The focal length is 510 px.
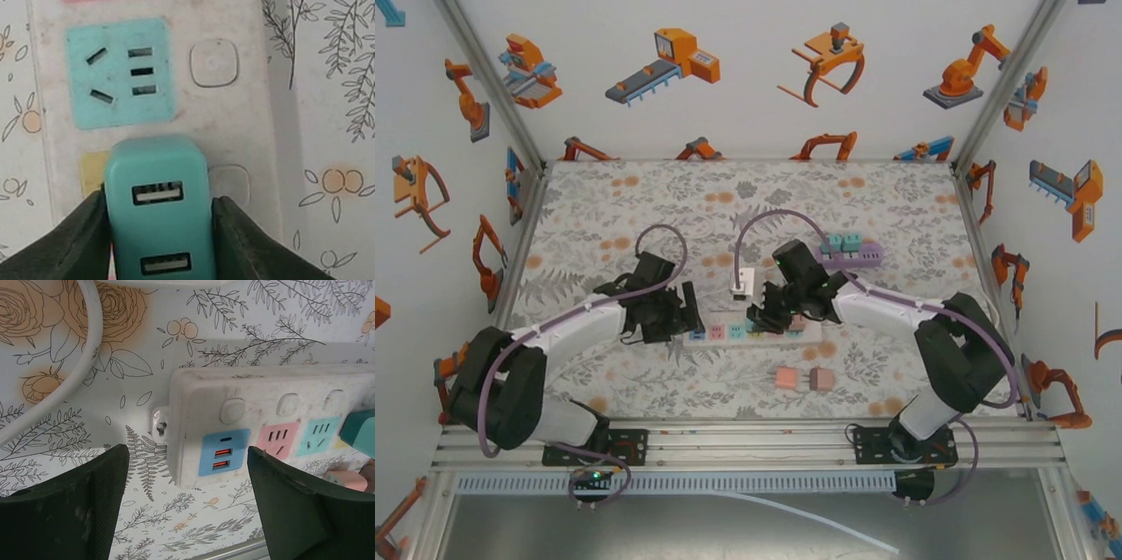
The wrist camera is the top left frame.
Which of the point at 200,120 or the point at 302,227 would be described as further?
the point at 302,227

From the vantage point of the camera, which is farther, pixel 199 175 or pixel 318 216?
pixel 318 216

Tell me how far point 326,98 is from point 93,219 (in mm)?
119

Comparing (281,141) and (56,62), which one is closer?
(56,62)

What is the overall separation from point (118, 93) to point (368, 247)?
0.388 ft

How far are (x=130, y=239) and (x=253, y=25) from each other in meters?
0.084

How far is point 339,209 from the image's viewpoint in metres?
0.205

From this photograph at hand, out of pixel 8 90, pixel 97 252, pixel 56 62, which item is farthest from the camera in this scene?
pixel 8 90

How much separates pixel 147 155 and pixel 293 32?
0.100 m

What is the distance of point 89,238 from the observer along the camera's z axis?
0.108m

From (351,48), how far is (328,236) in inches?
2.97

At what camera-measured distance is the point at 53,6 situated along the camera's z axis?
0.541ft

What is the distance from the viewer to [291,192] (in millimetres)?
204

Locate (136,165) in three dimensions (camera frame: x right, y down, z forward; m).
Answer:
(-0.013, 0.006, 0.127)

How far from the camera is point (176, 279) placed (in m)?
0.129

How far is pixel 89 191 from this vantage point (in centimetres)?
16.9

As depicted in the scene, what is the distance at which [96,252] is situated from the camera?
0.114 m

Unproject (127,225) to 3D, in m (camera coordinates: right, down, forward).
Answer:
(-0.015, 0.021, 0.127)

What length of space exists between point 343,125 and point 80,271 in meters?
0.139

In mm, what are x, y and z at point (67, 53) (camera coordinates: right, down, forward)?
(-39, -28, 166)

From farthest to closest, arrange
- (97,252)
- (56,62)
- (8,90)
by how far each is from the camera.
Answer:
(8,90) → (56,62) → (97,252)

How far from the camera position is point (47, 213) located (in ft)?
0.650

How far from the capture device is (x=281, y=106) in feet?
0.661
